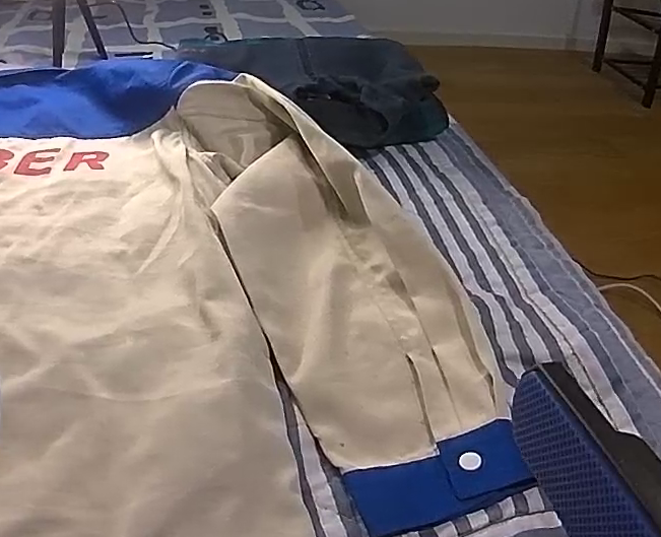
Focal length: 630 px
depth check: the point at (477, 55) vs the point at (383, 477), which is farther the point at (477, 55)
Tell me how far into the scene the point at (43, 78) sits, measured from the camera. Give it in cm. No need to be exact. about 76 cm
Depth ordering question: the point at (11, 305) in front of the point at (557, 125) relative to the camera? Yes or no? yes
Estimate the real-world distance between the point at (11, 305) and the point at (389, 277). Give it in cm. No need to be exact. about 30 cm
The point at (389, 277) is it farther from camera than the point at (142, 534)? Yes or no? yes
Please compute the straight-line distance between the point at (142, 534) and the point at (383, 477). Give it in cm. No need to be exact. about 14 cm
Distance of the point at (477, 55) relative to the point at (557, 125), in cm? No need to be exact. about 58 cm
